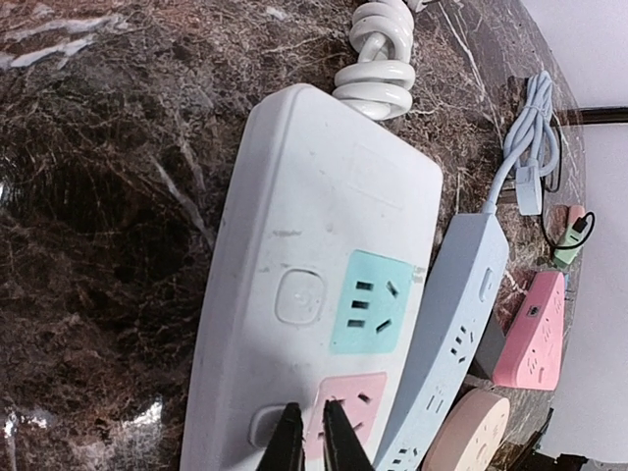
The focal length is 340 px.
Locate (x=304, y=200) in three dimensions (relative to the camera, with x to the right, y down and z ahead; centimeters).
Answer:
(0.0, -1.0, 9.1)

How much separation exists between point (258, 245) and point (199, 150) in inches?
1.65

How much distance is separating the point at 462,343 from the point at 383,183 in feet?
0.350

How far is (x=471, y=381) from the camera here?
237 mm

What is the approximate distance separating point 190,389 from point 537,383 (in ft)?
1.052

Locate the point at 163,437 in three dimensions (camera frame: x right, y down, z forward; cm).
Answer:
(-5.1, 7.3, 10.0)

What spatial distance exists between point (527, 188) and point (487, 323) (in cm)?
9.8

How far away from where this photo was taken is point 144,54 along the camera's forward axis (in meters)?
0.088

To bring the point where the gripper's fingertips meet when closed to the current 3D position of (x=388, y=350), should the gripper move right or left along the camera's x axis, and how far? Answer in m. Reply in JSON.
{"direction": "right", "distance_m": 0.028}

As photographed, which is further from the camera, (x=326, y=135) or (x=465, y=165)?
(x=465, y=165)

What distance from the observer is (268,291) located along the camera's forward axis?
0.087 m

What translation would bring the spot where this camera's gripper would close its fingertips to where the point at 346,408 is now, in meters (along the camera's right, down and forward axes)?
(0.012, 0.007, 0.016)

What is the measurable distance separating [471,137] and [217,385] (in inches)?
8.34

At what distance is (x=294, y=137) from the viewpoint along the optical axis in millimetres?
88

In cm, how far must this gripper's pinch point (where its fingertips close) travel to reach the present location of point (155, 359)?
5.4

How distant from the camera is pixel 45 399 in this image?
0.249ft

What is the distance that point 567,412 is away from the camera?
22.57 inches

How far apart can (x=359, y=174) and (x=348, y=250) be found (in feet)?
0.078

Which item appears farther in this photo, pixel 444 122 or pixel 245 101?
pixel 444 122

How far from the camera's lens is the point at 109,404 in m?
0.089

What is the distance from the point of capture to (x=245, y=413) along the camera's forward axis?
8.5 centimetres

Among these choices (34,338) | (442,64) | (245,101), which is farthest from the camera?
(442,64)

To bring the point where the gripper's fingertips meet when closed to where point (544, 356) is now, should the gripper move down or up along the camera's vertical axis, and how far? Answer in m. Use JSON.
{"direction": "down", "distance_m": 0.065}

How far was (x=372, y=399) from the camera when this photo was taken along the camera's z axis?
0.381 ft

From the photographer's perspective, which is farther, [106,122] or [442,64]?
[442,64]

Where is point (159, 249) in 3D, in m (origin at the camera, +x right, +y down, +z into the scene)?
(-0.045, 0.004, 0.098)

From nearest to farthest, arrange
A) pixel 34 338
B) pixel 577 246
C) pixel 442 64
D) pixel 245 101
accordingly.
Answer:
pixel 34 338 < pixel 245 101 < pixel 442 64 < pixel 577 246
